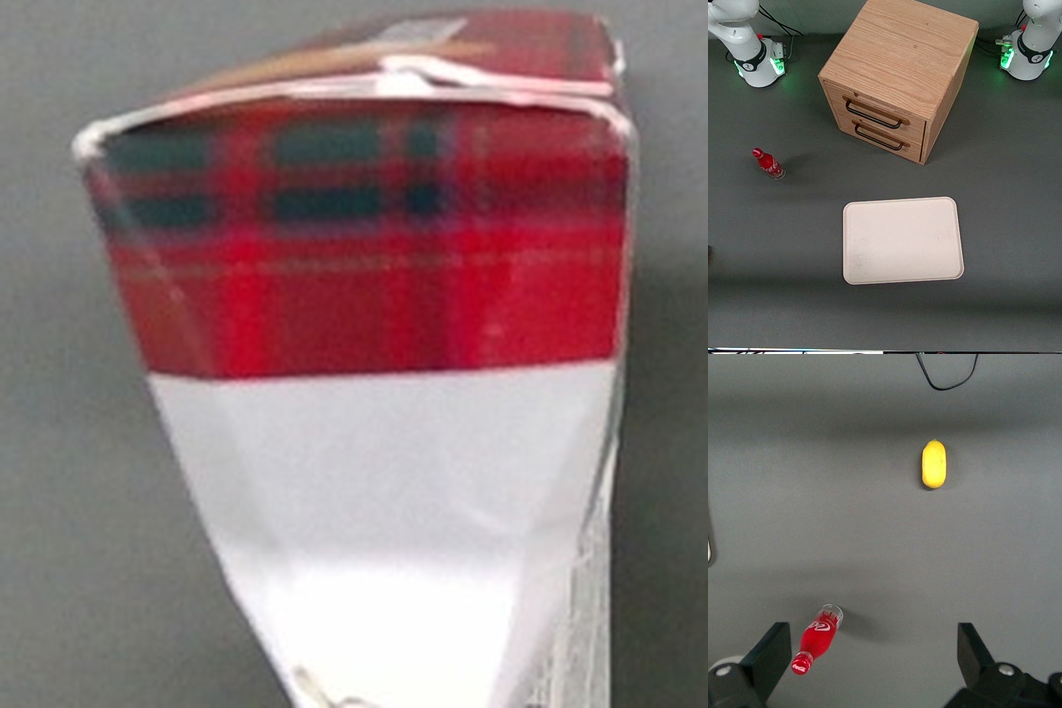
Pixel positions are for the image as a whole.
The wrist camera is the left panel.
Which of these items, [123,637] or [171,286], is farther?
[123,637]

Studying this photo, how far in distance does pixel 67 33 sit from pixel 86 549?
0.319 ft

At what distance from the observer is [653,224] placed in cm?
22.5

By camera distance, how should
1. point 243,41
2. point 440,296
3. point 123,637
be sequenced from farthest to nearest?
point 123,637 > point 243,41 > point 440,296

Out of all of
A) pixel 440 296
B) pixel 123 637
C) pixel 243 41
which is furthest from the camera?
pixel 123 637

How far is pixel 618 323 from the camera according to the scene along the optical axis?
0.11 m

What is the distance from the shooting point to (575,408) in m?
0.11

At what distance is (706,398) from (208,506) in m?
0.14

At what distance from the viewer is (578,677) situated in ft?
0.78

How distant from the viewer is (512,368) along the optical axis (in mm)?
106

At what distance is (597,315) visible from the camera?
0.11 meters

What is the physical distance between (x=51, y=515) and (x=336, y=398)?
16.1 cm

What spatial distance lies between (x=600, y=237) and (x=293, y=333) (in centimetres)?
2.7

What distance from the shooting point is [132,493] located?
25.4cm

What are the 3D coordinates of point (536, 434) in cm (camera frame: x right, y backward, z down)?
(1.6, -10.8, 0.7)

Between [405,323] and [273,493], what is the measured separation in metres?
0.02

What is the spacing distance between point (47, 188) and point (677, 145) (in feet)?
0.37

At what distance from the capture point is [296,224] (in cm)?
10.5

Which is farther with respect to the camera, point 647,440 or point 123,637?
point 123,637

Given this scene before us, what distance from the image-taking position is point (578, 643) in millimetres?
238

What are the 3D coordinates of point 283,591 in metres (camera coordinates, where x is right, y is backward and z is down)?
(-0.006, -0.113, 0.021)

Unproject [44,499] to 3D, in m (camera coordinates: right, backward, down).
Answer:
(-0.058, -0.257, 0.028)

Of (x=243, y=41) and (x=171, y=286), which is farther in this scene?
(x=243, y=41)
